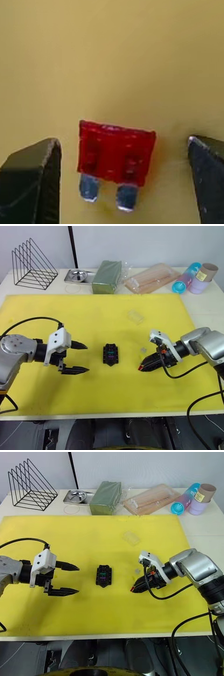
range to the red fuse at pixel (116, 154) (meters): 0.10
camera-to-spot at pixel (83, 207) distance (meters): 0.10
spatial distance the spot at pixel (95, 215) to the spot at pixel (37, 187) (meters): 0.03
the spot at pixel (37, 187) observed depth (meters): 0.07
distance camera to the spot at pixel (202, 42) (meters): 0.10
the spot at pixel (34, 152) range from camera (meters): 0.09
